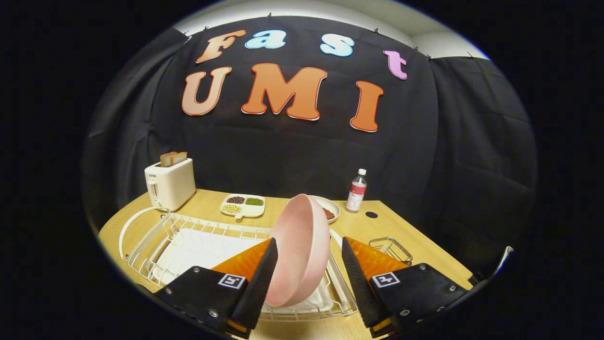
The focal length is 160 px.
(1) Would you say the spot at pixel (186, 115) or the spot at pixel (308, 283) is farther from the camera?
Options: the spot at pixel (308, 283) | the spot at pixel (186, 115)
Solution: the spot at pixel (186, 115)
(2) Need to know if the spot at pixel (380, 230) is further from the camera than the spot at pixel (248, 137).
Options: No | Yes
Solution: No
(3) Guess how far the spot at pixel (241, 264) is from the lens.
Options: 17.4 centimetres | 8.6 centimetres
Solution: 8.6 centimetres
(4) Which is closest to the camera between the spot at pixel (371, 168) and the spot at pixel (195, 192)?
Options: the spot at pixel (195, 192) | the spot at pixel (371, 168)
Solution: the spot at pixel (195, 192)
